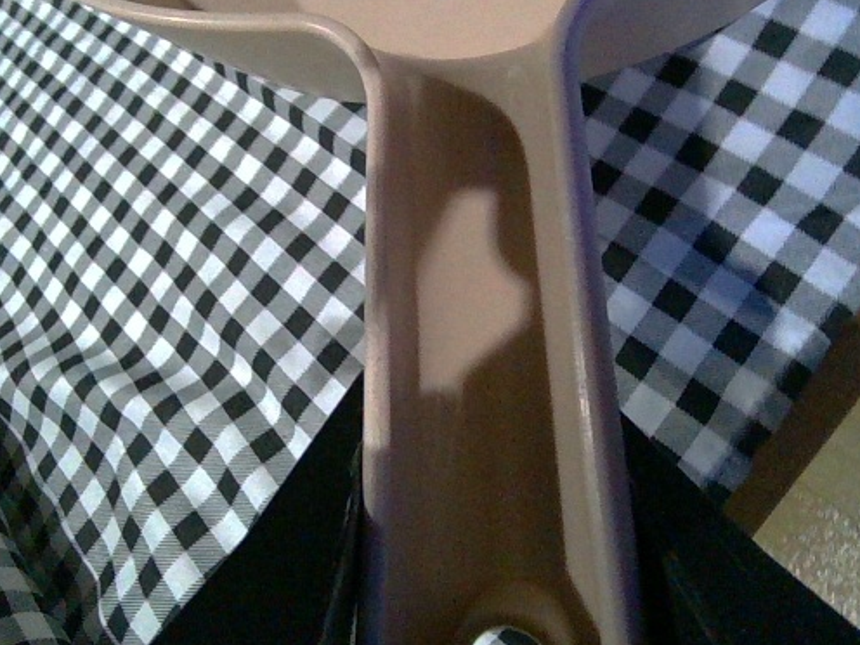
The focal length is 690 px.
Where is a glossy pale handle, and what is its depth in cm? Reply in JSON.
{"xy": [500, 524], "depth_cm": 8.6}
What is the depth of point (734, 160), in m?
0.210
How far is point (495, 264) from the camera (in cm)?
10.0
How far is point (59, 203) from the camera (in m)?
0.355
